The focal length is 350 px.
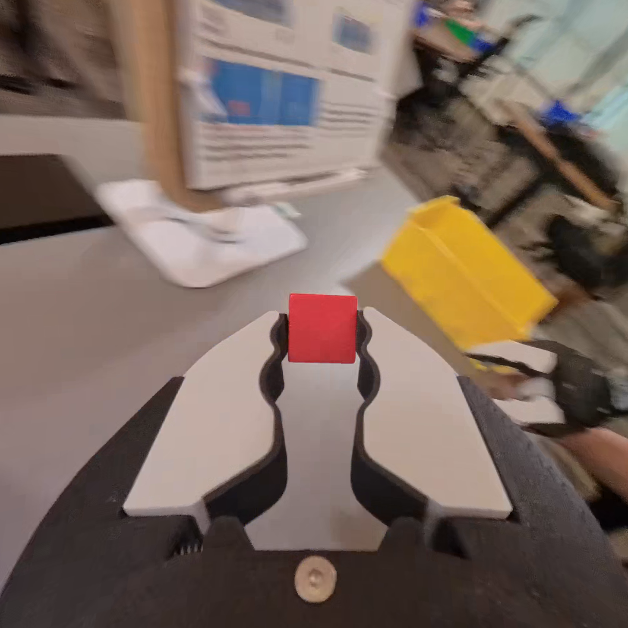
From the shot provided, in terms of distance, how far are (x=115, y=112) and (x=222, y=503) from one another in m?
1.990

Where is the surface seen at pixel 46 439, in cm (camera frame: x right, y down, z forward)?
(-19.6, 9.3, 25.3)

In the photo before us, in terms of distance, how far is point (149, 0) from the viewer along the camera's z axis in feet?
0.675

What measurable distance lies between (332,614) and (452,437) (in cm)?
4.4

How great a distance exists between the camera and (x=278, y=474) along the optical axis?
7.3 centimetres

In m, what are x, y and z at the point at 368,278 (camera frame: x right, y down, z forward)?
(0.092, -0.057, 0.582)

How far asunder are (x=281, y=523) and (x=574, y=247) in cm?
231.9

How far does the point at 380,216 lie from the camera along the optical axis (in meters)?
0.730

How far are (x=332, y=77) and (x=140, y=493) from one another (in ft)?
1.220

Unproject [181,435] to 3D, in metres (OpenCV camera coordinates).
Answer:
(-0.029, 0.027, 0.076)

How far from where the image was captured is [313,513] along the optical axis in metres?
0.310

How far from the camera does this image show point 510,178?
435.7 centimetres

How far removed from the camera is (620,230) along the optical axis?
4.343 metres

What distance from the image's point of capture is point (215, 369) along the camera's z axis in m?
0.096

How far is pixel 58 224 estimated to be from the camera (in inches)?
14.58

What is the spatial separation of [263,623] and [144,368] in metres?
0.314

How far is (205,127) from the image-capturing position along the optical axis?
257 mm
